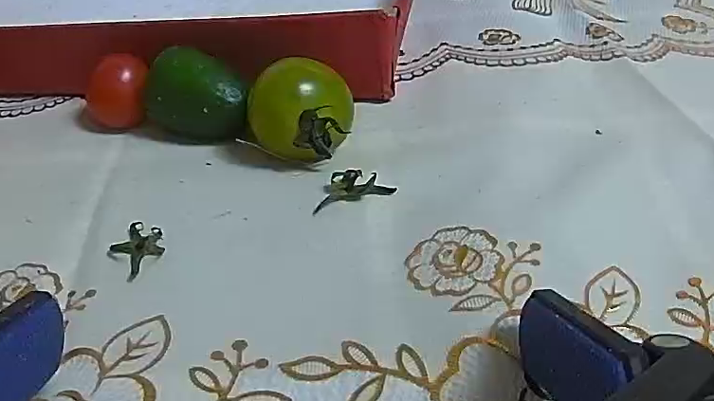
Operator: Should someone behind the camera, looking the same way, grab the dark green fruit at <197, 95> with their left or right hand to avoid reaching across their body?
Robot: Left.
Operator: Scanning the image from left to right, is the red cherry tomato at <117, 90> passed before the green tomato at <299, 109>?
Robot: Yes.
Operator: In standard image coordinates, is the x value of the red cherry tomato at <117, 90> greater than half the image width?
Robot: No.
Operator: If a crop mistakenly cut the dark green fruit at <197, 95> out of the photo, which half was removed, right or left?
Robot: Left.
